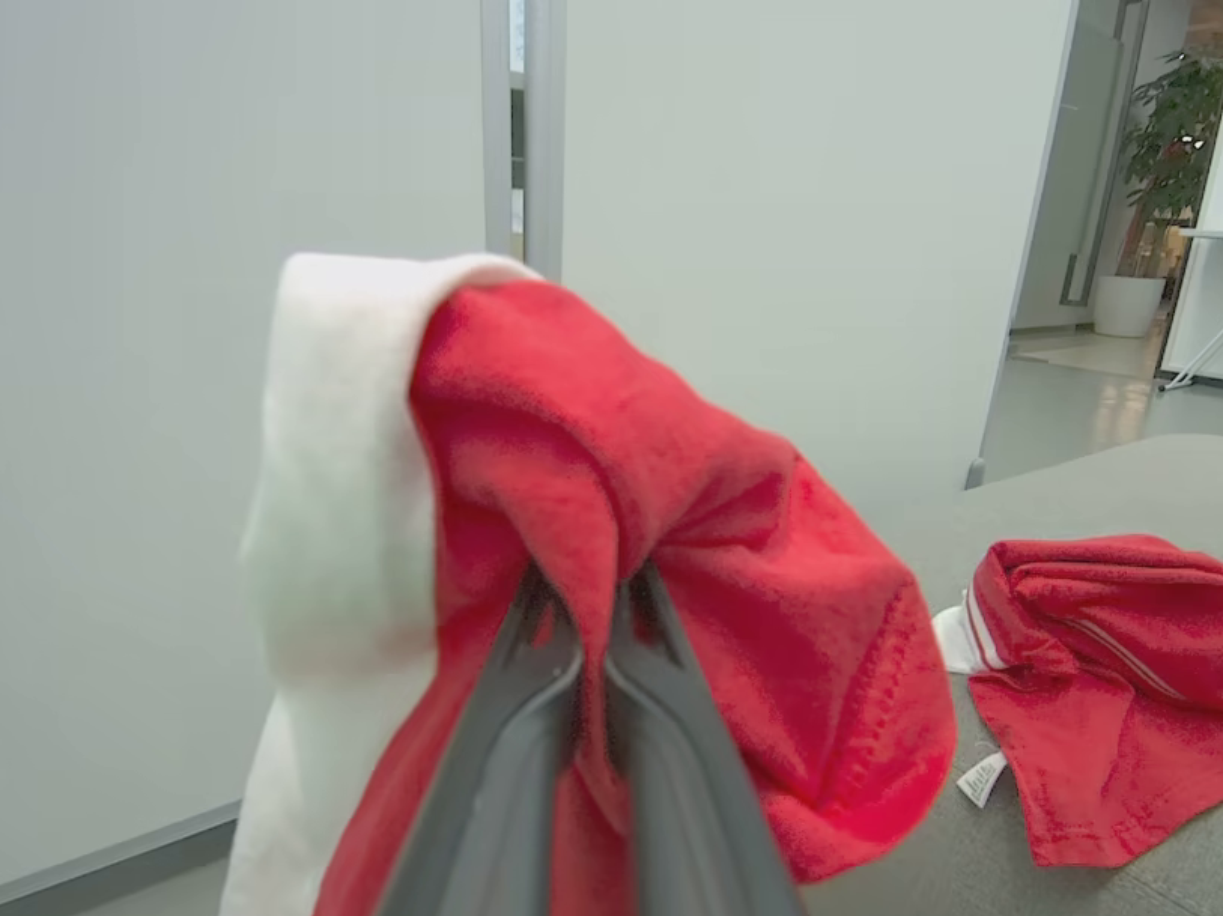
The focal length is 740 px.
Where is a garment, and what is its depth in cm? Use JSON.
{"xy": [1104, 629], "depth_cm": 41.0}
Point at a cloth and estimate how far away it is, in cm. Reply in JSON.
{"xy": [489, 445], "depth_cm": 8.8}
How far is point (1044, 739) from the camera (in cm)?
38.8
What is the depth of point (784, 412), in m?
1.006
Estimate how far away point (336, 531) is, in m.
0.091
